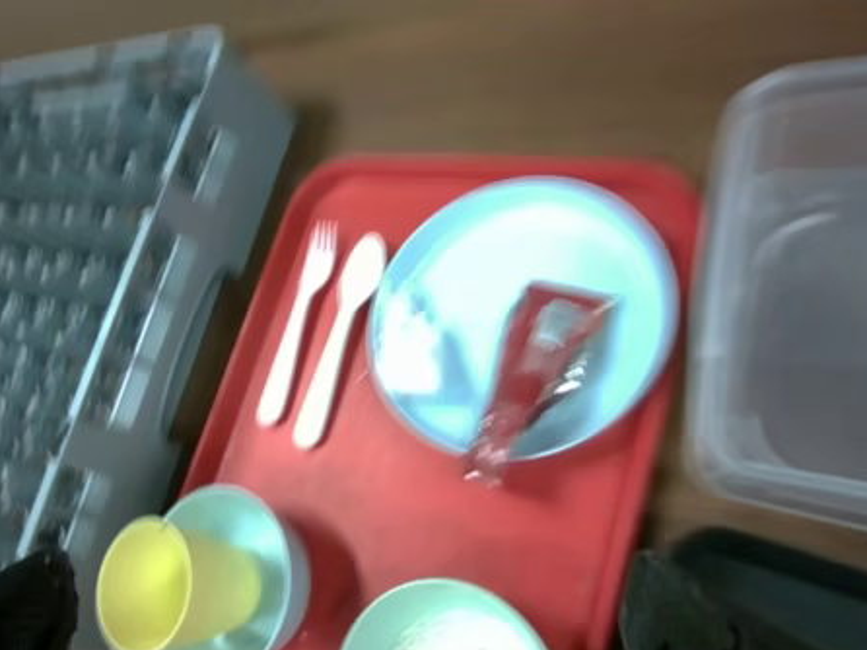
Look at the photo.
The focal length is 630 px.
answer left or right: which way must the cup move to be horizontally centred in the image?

Right.

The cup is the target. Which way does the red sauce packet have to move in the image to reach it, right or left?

Left.

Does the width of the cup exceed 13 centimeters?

No.

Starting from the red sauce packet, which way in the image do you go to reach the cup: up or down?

Down.

